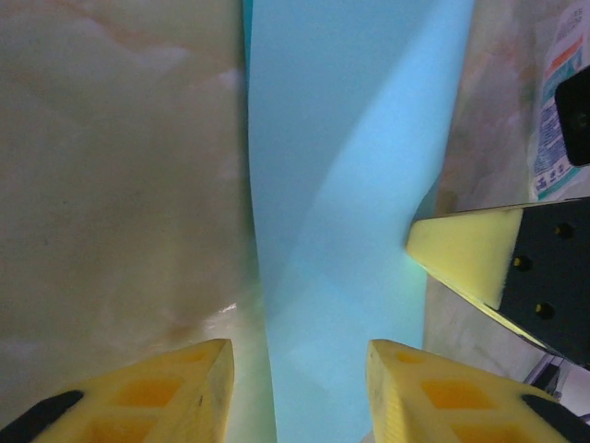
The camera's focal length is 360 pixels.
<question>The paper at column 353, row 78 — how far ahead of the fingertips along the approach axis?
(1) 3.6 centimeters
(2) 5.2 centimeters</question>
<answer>2</answer>
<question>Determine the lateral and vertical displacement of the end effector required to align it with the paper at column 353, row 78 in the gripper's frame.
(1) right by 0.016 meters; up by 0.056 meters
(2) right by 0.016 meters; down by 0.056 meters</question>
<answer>1</answer>
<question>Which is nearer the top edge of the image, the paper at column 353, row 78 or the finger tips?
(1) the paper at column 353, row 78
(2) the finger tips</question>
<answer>1</answer>
